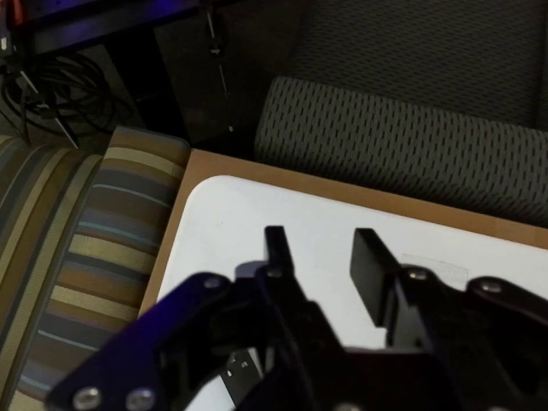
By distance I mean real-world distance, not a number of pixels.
Measured point to point, the spot at (x=46, y=108) and the spot at (x=220, y=355) are 59.3cm apart.
The camera depth at the spot at (x=28, y=257) is 74.8cm.
From where the picture was taken, the spot at (x=46, y=108) is about 59.1cm away.
The spot at (x=494, y=156) is at a depth of 60.3cm.
The distance from the camera to the spot at (x=260, y=205) is 51.8cm.
The range from the camera to the spot at (x=221, y=265) is 49.9cm.
Out of the spot at (x=220, y=355) and the spot at (x=326, y=94), closest to the camera is the spot at (x=220, y=355).
